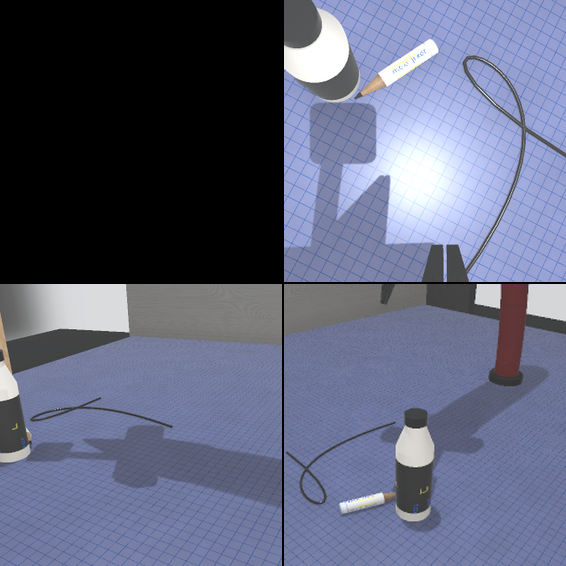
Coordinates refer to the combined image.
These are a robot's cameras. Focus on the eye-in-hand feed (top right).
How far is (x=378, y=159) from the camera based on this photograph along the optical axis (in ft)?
1.225

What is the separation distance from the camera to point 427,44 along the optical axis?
368 millimetres

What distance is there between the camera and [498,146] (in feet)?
1.260

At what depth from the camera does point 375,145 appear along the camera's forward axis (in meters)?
0.374

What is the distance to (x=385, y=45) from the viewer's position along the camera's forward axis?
0.380 m

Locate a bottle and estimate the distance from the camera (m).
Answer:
[311, 46], 0.236 m

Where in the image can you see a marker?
(401, 67)

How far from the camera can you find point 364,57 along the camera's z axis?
1.239 ft

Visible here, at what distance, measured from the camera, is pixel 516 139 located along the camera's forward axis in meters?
0.386

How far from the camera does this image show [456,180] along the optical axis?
37.9cm
